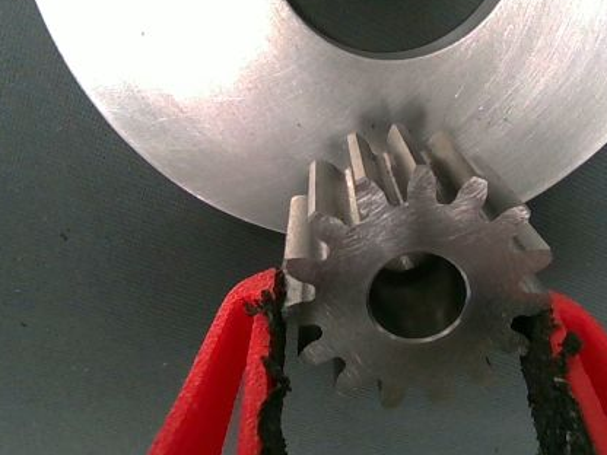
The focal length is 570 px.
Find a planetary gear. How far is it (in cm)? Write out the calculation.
Position in the image: (419, 292)
Edges: (309, 175), (490, 356)
Size in the image = sqrt((490 - 309)**2 + (356 - 175)**2) = 256 px
Physical size ~ 4.1 cm
Distance = focal length * physical size / size in the image = 570 * 4.1 / 256 = 9.1 cm
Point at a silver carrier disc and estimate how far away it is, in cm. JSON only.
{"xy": [206, 80], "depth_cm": 11.3}
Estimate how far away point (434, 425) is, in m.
0.17
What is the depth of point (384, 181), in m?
0.09
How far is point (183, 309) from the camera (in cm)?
14.0
